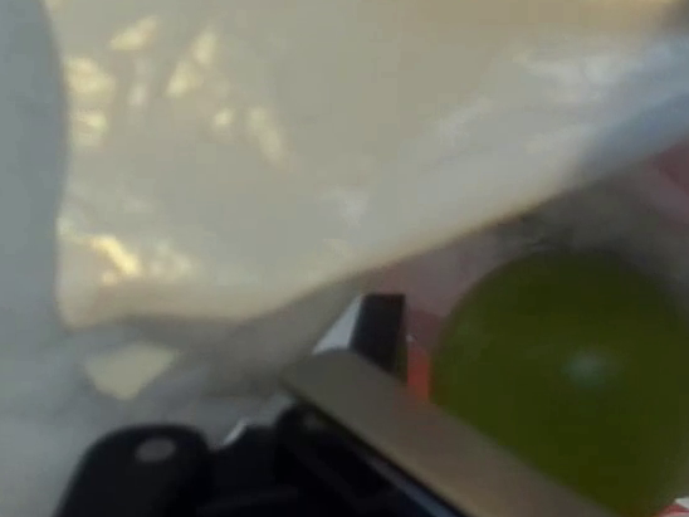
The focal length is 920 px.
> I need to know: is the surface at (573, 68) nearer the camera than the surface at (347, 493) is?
Nope
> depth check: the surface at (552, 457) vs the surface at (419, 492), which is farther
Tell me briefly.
That would be the surface at (552, 457).
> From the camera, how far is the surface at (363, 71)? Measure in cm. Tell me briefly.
Maybe 16.9 cm.
